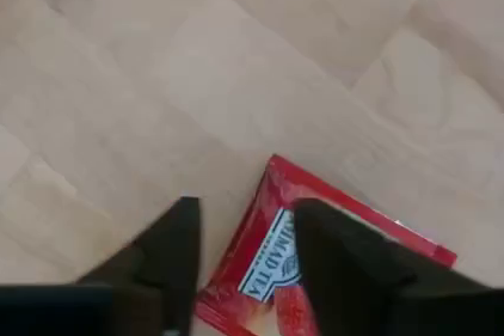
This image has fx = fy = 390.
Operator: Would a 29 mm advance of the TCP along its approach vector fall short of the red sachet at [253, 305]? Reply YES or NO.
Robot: NO
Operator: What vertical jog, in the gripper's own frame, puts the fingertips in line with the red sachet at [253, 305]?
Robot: 48 mm down
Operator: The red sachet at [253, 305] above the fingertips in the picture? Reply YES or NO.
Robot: NO
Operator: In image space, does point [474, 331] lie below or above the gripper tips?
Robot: below
